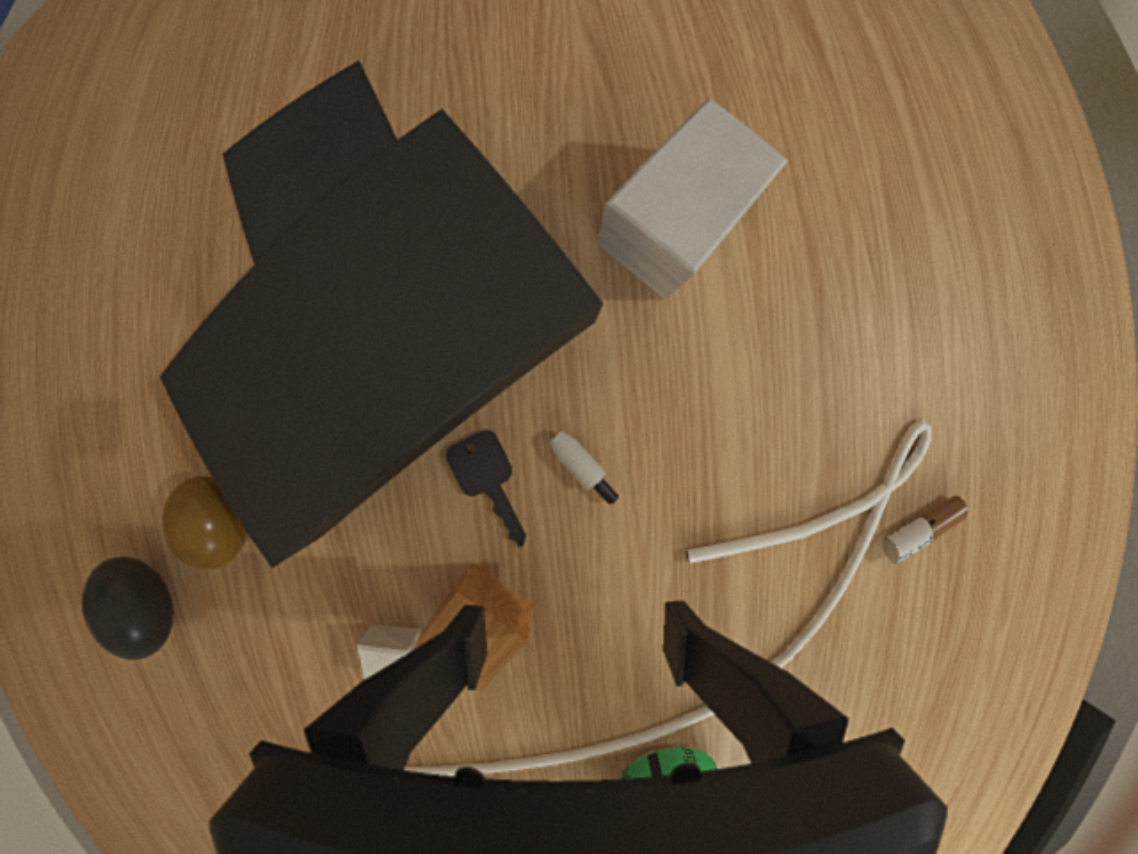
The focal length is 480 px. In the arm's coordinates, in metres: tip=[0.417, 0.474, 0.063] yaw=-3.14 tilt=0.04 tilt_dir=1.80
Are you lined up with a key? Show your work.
Key: pixel (486, 475)
Spot straight below the gripper: (572, 564)
Offset right in the picture: about -0.033 m
Offset up in the picture: about 0.039 m
Picture right, in the arm's axes = (cos(yaw), sin(yaw)) = (cos(-3.14), sin(-3.14)) = (-1.000, -0.002)
Picture up, in the arm's axes = (-sin(yaw), cos(yaw)) = (0.002, -1.000)
Move = offset right * picture right + offset up * picture up = -0.033 * (-1.000, -0.002) + 0.039 * (0.002, -1.000) = (0.033, -0.039) m
Goal = tip + move = (0.417, 0.474) + (0.033, -0.039) = (0.450, 0.435) m
Distance to move = sqrt(0.033^2 + (-0.039)^2) = 0.051 m
Lined up (within 0.02 m)? 0.051 >= 0.02, so no
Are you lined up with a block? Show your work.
Block: pixel (500, 618)
Spot straight below the gripper: (572, 564)
Offset right in the picture: about -0.026 m
Offset up in the picture: about -0.010 m
Picture right, in the arm's axes = (cos(yaw), sin(yaw)) = (cos(-3.14), sin(-3.14)) = (-1.000, -0.002)
Picture up, in the arm's axes = (-sin(yaw), cos(yaw)) = (0.002, -1.000)
Move = offset right * picture right + offset up * picture up = -0.026 * (-1.000, -0.002) + (-0.010) * (0.002, -1.000) = (0.026, 0.010) m
Goal = tip + move = (0.417, 0.474) + (0.026, 0.010) = (0.443, 0.484) m
Distance to move = sqrt(0.026^2 + 0.010^2) = 0.028 m
Lined up (within 0.02 m)? 0.028 >= 0.02, so no
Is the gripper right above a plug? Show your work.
Plug: pixel (582, 467)
Spot straight below the gripper: (572, 564)
Offset right in the picture: about 0.005 m
Offset up in the picture: about 0.043 m
Picture right, in the arm's axes = (cos(yaw), sin(yaw)) = (cos(-3.14), sin(-3.14)) = (-1.000, -0.002)
Picture up, in the arm's axes = (-sin(yaw), cos(yaw)) = (0.002, -1.000)
Move = offset right * picture right + offset up * picture up = 0.005 * (-1.000, -0.002) + 0.043 * (0.002, -1.000) = (-0.005, -0.043) m
Goal = tip + move = (0.417, 0.474) + (-0.005, -0.043) = (0.412, 0.431) m
Distance to move = sqrt((-0.005)^2 + (-0.043)^2) = 0.043 m
Lined up (within 0.02 m)? 0.043 >= 0.02, so no
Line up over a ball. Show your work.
Ball: pixel (201, 525)
Spot straight below the gripper: (572, 564)
Offset right in the picture: about -0.151 m
Offset up in the picture: about 0.023 m
Picture right, in the arm's axes = (cos(yaw), sin(yaw)) = (cos(-3.14), sin(-3.14)) = (-1.000, -0.002)
Picture up, in the arm's axes = (-sin(yaw), cos(yaw)) = (0.002, -1.000)
Move = offset right * picture right + offset up * picture up = -0.151 * (-1.000, -0.002) + 0.023 * (0.002, -1.000) = (0.151, -0.023) m
Goal = tip + move = (0.417, 0.474) + (0.151, -0.023) = (0.568, 0.451) m
Distance to move = sqrt(0.151^2 + (-0.023)^2) = 0.153 m
Lined up before the move (within 0.02 m)? 0.153 >= 0.02, so no
